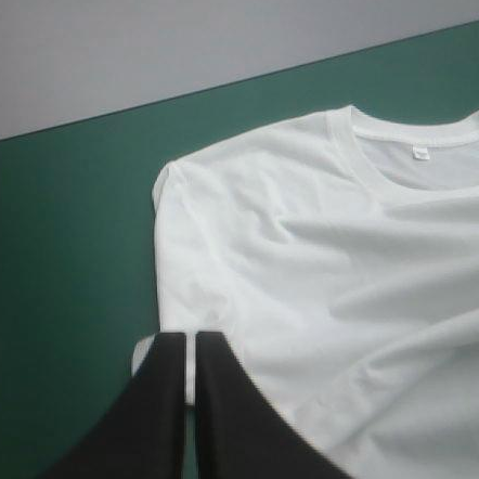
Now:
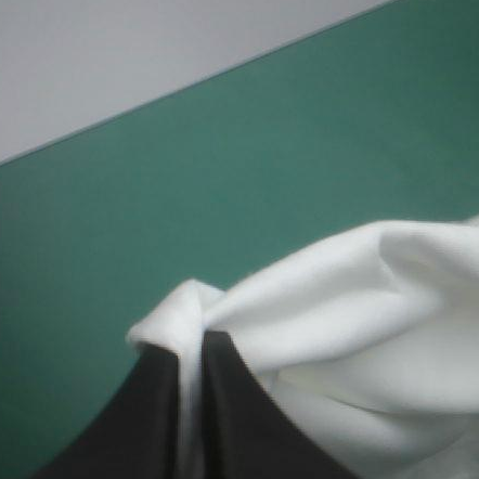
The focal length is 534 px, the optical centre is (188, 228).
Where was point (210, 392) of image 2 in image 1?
on the gripper
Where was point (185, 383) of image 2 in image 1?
moved
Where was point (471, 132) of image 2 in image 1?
out of view
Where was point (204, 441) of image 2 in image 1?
on the gripper
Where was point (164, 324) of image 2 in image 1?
moved
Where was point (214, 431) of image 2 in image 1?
on the gripper
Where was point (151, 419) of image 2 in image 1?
on the gripper
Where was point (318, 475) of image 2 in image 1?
on the gripper
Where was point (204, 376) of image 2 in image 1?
on the gripper
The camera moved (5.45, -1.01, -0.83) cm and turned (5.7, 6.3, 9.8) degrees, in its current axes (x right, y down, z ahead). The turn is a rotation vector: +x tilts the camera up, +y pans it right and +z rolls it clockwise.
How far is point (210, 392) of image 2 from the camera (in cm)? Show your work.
Match in image 1: it moves with the camera, so can't triangulate
Estimated depth ~ 9.2 cm
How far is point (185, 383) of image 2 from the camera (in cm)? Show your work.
Match in image 1: it moved, so can't triangulate
Estimated depth ~ 10.5 cm
